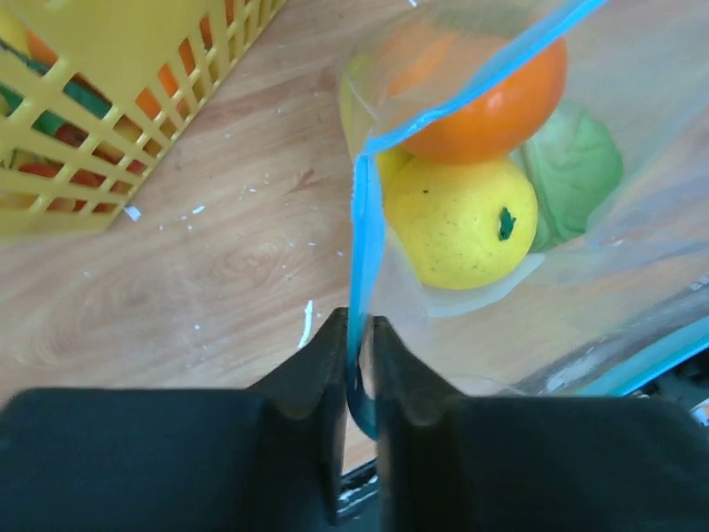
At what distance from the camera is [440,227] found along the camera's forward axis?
0.682 feet

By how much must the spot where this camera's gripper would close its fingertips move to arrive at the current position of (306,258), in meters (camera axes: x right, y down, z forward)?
(-0.038, -0.026, 0.156)

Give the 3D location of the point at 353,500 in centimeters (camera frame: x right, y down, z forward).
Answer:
(-0.5, 16.6, 31.0)

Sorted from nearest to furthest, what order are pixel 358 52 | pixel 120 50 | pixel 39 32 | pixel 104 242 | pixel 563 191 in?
pixel 39 32 → pixel 120 50 → pixel 563 191 → pixel 104 242 → pixel 358 52

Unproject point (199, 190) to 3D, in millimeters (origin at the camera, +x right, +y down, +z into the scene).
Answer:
(-109, -54, 291)

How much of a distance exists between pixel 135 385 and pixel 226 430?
0.290 metres

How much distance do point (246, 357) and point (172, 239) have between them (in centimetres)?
9.3

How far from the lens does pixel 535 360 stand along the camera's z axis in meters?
0.342

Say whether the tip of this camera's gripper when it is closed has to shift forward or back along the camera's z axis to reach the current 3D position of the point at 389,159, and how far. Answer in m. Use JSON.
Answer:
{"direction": "forward", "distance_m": 0.080}

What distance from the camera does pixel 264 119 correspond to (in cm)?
30.0

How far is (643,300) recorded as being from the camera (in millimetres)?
363

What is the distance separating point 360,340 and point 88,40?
0.399 ft

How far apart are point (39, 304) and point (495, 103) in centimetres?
29.0

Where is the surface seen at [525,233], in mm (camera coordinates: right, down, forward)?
(81, -18, 213)

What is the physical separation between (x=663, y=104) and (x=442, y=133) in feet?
0.993

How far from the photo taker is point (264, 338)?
29.9 centimetres

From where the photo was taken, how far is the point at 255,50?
29.9cm

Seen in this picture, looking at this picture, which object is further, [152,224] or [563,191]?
[152,224]

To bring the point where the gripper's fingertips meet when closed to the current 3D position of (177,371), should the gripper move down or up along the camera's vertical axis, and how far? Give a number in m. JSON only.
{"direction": "down", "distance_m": 0.050}

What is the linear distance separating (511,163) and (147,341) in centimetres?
24.8

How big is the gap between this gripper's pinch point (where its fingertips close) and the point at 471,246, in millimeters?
84

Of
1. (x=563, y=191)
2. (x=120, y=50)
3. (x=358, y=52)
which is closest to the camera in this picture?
(x=120, y=50)

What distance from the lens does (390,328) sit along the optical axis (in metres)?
0.129

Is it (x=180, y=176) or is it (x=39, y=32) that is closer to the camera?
(x=39, y=32)

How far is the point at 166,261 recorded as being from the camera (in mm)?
287

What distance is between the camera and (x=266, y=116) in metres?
0.300

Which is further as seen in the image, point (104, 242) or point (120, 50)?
point (104, 242)
